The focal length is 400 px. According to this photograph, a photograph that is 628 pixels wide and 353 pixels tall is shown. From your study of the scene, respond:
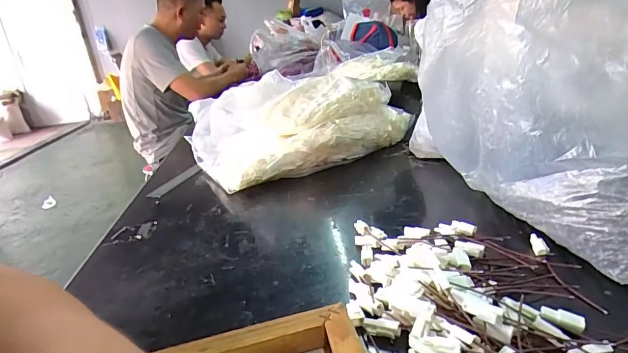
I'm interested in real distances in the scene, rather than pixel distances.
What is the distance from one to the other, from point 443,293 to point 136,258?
339mm

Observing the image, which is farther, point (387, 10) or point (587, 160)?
point (387, 10)

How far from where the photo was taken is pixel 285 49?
2074mm

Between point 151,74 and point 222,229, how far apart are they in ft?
5.789

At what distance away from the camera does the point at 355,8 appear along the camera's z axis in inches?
90.81

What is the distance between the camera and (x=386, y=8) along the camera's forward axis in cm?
218.2

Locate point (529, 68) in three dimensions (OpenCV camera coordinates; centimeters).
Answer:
(16.9, -8.5, 31.5)

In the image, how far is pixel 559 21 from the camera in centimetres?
29.7

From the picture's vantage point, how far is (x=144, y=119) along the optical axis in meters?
2.055

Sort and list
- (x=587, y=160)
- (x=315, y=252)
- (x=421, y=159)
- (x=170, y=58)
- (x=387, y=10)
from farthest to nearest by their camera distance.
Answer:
(x=387, y=10)
(x=170, y=58)
(x=421, y=159)
(x=315, y=252)
(x=587, y=160)

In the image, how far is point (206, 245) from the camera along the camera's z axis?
1.519ft

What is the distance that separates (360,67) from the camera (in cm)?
100.0

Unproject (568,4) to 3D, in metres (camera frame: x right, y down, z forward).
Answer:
(0.184, -0.125, 0.290)

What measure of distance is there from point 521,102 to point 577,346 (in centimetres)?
18.7

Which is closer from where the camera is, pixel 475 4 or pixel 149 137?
pixel 475 4

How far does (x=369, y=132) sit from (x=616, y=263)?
0.400 metres

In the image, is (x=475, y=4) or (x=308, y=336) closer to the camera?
(x=308, y=336)

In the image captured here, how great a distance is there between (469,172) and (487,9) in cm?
19.6

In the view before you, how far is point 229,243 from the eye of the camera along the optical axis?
1.510ft

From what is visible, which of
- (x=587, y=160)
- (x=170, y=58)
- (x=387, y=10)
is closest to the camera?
(x=587, y=160)

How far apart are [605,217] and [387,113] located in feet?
1.406

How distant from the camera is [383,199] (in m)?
0.526

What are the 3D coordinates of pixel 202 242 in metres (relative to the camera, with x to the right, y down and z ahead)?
(-0.130, 0.078, 0.471)
